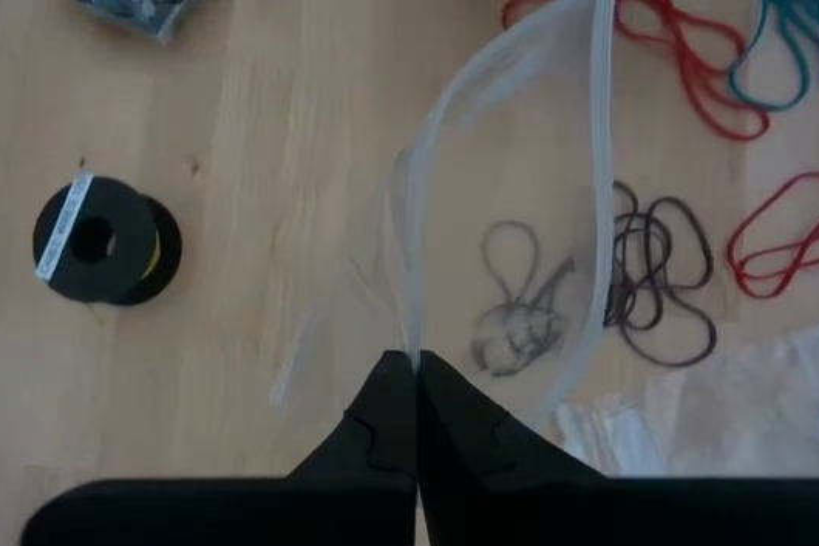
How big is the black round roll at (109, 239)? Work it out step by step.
True size ≈ 6.3 cm
Endpoints: (79, 300), (134, 191)
Size in the image = √((134 − 79)² + (300 − 191)²) = 122 px
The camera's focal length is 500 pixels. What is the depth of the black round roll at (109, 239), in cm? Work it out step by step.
Depth = focal length × true size / size in the image = 500 × 6.3 / 122 = 25.8 cm
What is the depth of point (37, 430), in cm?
28.7
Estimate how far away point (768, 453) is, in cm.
25.7
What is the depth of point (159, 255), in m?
0.28
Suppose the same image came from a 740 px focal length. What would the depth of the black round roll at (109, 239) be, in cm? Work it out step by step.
Depth = focal length × true size / size in the image = 740 × 6.3 / 122 = 38.2 cm
